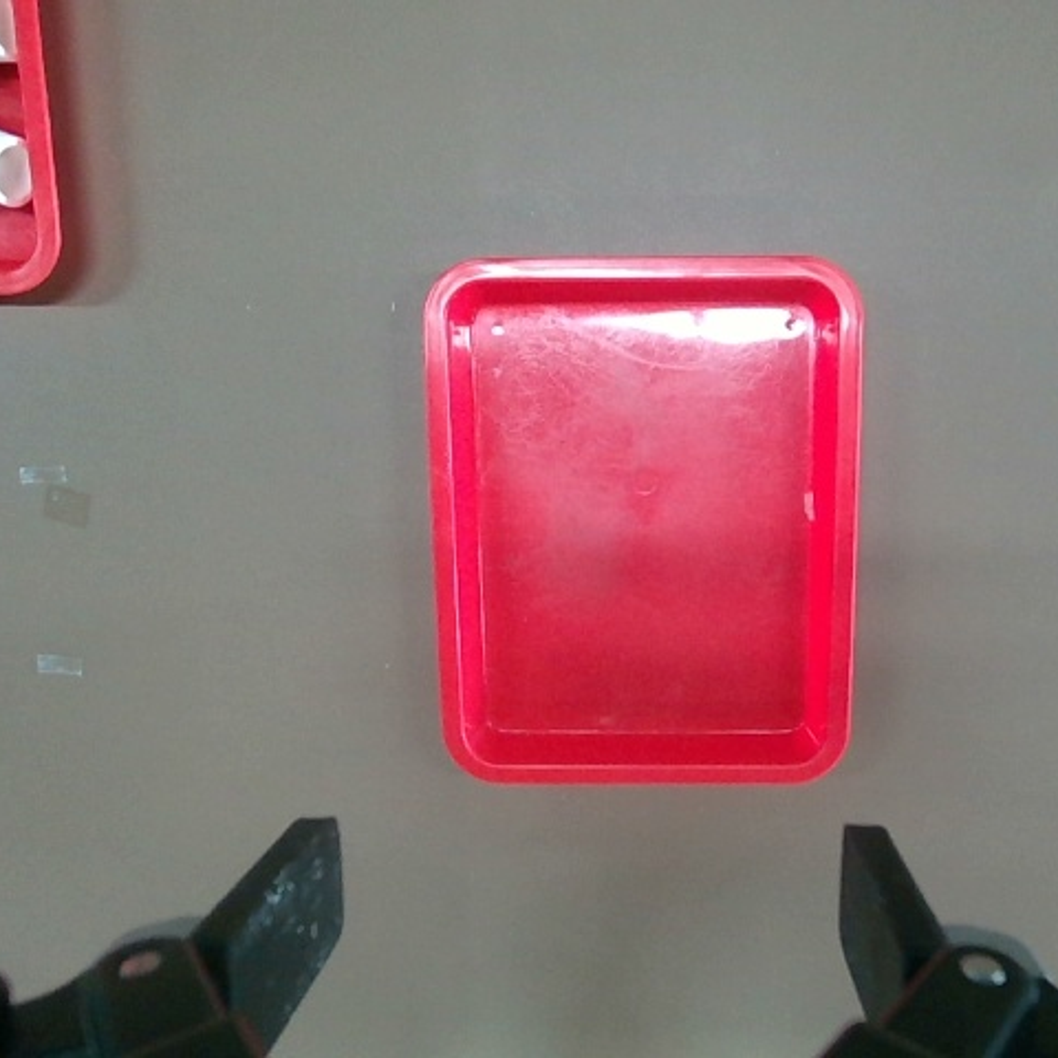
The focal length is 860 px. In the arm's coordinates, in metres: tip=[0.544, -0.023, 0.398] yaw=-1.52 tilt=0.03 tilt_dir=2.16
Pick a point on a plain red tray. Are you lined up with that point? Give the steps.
Plain red tray: at (646, 417)
Where the gripper would land: (648, 543)
Gap right in the picture ≈ 0.000 m
Gap up in the picture ≈ 0.082 m
Picture right, in the arm's axes = (cos(yaw), sin(yaw)) = (cos(-1.52), sin(-1.52)) = (0.051, -0.999)
Picture up, in the arm's axes = (-sin(yaw), cos(yaw)) = (0.999, 0.051)
Move = gap right × picture right + gap up × picture up = 0.000 × (0.051, -0.999) + 0.082 × (0.999, 0.051) = (0.082, 0.004) m
New position = tip + move = (0.544, -0.023) + (0.082, 0.004) = (0.626, -0.019) m
Length of the move = √(0.082² + 0.004²) = 0.082 m
Lined up (within 0.02 m)? 0.082 ≥ 0.02, so no
